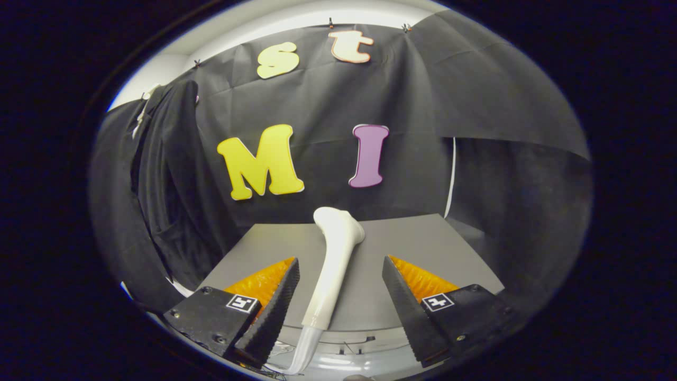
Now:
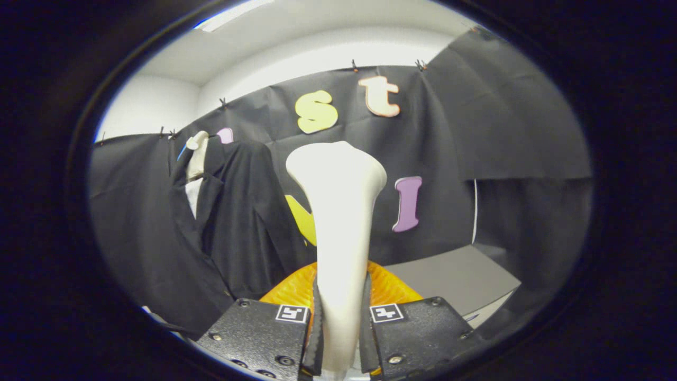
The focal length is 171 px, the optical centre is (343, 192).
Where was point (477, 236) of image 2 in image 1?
[451, 210]
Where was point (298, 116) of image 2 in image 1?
[259, 64]
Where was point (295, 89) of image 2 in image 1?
[263, 43]
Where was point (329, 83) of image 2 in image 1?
[299, 36]
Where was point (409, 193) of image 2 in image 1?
[371, 142]
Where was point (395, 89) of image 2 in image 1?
[370, 41]
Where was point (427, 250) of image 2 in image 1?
[389, 216]
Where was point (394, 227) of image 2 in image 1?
[351, 181]
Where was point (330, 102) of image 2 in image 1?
[294, 51]
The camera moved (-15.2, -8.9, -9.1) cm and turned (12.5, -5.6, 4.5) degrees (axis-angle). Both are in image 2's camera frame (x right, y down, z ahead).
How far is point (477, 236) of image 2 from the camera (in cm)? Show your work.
In image 1: (451, 210)
Lens distortion: too large to triangulate
Estimated depth ≈ 70.5 cm
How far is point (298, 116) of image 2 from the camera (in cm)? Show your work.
In image 1: (259, 64)
Lens distortion: too large to triangulate
Estimated depth ≈ 73.0 cm
